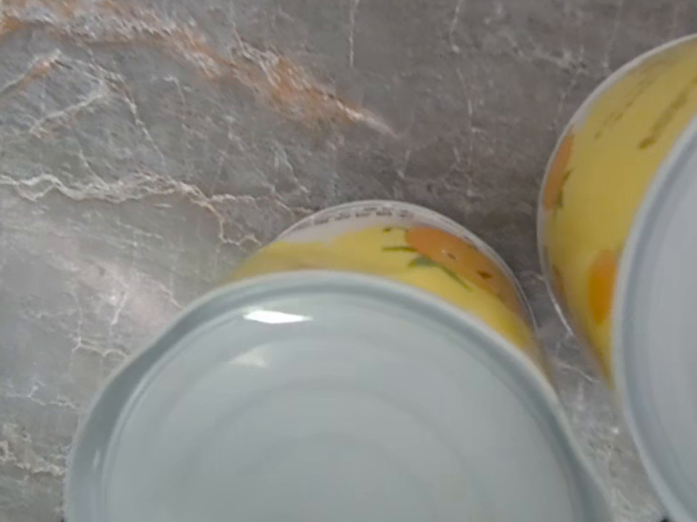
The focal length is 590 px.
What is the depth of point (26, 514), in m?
0.156
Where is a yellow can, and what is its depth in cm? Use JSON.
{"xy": [333, 507], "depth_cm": 7.9}
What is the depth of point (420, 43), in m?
0.127
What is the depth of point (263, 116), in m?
0.134
